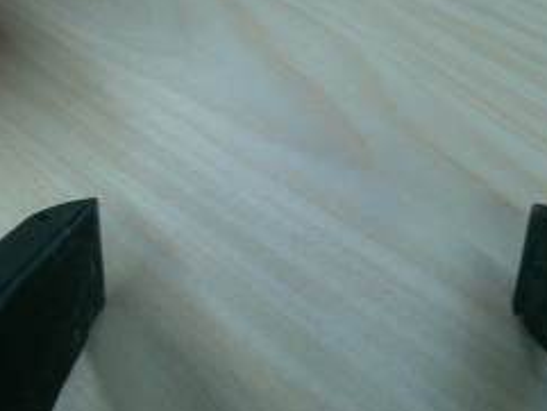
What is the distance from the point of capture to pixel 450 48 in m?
0.13

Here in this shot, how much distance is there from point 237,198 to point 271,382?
4.0cm

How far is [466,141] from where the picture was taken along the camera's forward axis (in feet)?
0.39

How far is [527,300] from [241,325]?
54mm

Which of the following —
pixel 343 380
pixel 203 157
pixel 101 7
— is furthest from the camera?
pixel 101 7

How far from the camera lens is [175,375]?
0.310 ft

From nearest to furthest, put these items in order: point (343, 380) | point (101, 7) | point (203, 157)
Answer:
1. point (343, 380)
2. point (203, 157)
3. point (101, 7)

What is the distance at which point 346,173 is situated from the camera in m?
0.12

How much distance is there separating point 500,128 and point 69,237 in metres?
0.10

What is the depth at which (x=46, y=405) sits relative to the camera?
68mm

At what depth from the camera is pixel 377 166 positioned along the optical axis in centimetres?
11.6

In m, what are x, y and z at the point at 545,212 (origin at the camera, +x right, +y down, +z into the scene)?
(0.044, 0.001, 0.080)

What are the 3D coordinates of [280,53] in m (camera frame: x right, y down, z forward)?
(0.002, -0.041, 0.130)

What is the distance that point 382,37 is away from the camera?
0.13 meters

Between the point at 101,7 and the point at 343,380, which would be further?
the point at 101,7

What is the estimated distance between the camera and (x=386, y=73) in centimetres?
12.8

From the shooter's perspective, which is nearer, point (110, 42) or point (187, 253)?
point (187, 253)

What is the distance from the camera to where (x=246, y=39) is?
0.434 ft

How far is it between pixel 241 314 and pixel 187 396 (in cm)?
1.8

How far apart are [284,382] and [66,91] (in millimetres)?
88

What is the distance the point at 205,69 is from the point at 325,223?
0.05m

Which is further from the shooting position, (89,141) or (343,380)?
(89,141)

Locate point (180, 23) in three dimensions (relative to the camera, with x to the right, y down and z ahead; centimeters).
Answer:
(-2.6, -5.1, 13.5)
